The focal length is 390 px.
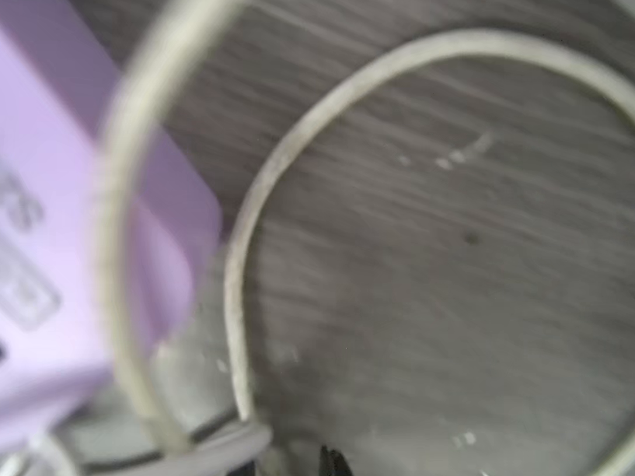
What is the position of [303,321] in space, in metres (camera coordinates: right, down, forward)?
(-0.004, 0.018, 0.091)

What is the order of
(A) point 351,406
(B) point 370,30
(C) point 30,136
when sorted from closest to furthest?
(C) point 30,136 < (B) point 370,30 < (A) point 351,406

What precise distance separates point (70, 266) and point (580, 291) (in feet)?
0.344

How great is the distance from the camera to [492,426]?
0.105m

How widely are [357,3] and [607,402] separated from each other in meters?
0.111

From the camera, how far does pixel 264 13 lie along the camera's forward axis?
0.234 feet

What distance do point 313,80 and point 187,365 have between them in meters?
0.065

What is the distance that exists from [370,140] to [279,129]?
18 mm

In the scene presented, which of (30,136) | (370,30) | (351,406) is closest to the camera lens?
(30,136)

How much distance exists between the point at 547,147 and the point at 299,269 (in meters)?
0.057

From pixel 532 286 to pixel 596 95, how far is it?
0.129 ft

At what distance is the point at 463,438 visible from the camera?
10.6cm

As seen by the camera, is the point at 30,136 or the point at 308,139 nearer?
the point at 30,136

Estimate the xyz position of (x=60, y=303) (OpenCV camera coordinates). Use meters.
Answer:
(-0.035, 0.008, 0.051)

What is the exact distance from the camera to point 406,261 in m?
0.089

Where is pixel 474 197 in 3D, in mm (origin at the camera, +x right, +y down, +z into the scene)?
(33, -8, 86)

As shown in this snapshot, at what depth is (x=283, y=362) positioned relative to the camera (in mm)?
93

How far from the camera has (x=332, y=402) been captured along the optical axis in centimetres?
9.8

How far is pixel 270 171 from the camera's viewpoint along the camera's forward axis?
79 mm

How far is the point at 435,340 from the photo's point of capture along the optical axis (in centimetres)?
9.6

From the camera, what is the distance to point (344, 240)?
8.6cm

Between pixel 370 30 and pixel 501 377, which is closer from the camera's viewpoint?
pixel 370 30
